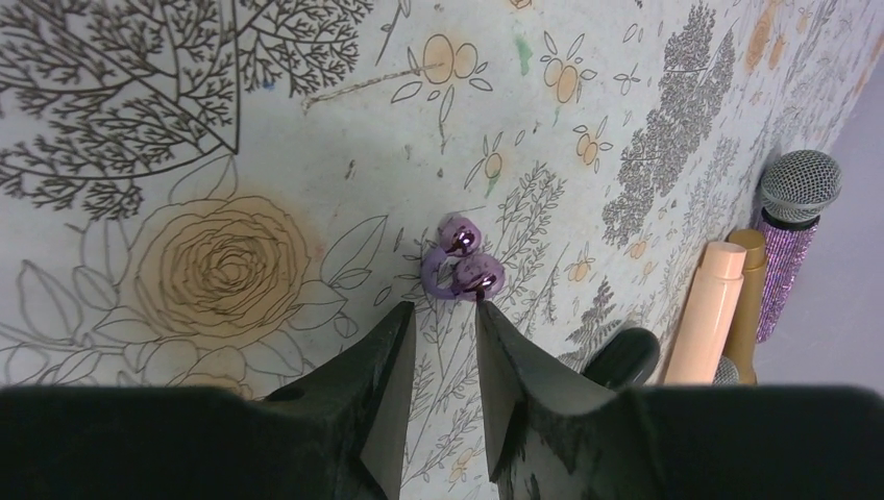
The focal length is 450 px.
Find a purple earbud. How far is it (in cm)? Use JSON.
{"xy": [476, 275], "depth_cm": 15.1}
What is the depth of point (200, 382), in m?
0.112
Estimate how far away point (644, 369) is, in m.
0.269
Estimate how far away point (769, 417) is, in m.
0.032
